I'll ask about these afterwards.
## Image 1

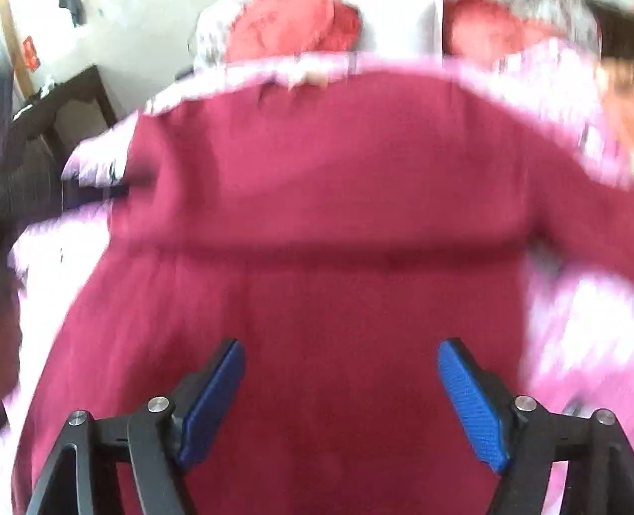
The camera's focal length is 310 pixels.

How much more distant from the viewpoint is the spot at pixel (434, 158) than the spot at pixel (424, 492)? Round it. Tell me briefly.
4 in farther.

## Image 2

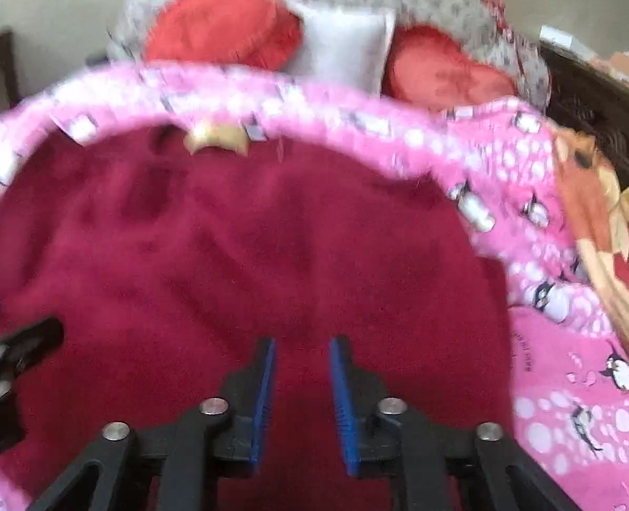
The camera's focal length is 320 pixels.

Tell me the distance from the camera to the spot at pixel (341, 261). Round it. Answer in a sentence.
The depth is 7 in.

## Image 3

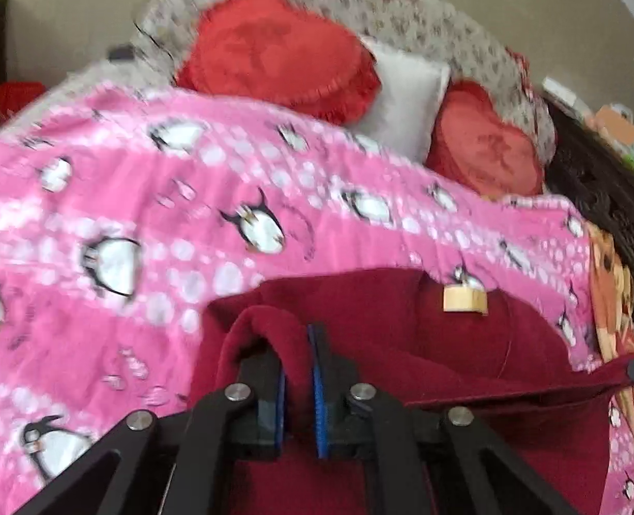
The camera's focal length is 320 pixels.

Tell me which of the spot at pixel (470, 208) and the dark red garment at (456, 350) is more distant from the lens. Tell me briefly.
The spot at pixel (470, 208), by depth.

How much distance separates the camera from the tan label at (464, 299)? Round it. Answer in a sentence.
I'd say 9 in.

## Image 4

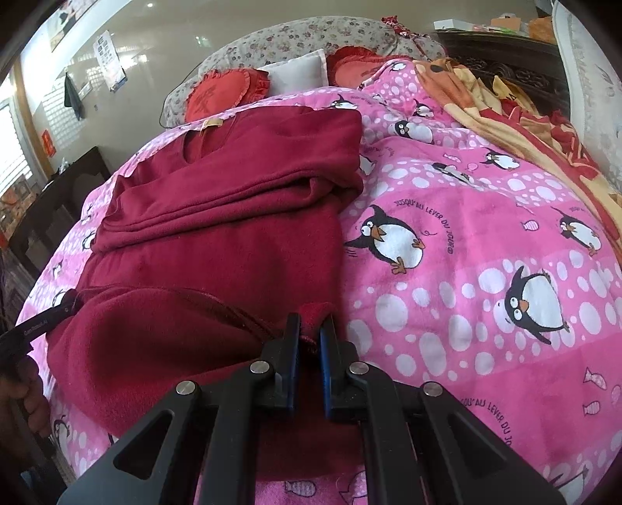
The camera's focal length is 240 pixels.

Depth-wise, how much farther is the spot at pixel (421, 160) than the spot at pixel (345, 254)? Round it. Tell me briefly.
Around 2 in deeper.

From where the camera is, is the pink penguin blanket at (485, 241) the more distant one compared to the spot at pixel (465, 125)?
No

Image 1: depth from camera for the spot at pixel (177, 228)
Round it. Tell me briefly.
Roughly 9 in from the viewpoint.

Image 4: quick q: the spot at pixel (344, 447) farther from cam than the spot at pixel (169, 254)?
No

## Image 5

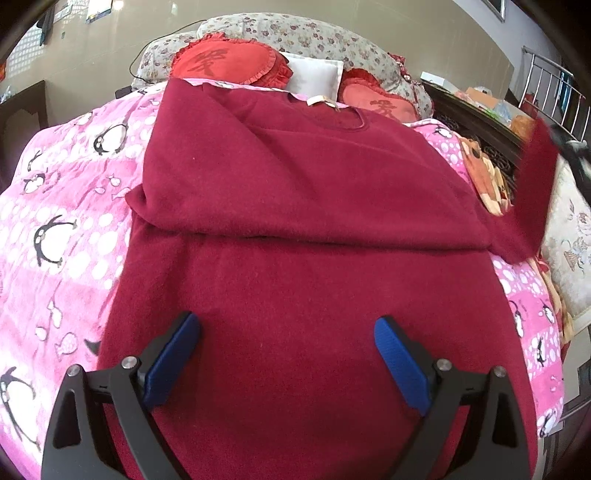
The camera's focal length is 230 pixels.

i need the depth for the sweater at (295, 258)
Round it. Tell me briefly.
About 5 in from the camera.

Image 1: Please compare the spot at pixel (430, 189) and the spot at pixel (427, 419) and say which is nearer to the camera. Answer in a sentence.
The spot at pixel (427, 419) is closest.

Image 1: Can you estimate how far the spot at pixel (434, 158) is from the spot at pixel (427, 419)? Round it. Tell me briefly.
Roughly 7 in in a straight line.

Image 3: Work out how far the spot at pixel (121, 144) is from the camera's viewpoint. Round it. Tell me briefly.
Somewhere near 9 in.

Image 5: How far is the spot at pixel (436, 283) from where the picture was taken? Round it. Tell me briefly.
Approximately 6 in.

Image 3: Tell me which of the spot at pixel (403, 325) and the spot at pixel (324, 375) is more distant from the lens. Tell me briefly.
The spot at pixel (403, 325), by depth.

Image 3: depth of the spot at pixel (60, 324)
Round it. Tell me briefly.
About 6 in.

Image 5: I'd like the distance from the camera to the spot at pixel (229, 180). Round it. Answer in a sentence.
The spot at pixel (229, 180) sits about 6 in away.

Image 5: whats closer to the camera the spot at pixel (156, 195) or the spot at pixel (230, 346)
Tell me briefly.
the spot at pixel (230, 346)

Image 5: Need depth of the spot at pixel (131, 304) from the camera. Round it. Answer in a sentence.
The camera is 4 in from the spot at pixel (131, 304).

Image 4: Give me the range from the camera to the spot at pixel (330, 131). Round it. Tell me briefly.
9 in.

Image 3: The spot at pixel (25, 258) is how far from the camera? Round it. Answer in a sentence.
It's about 6 in away.

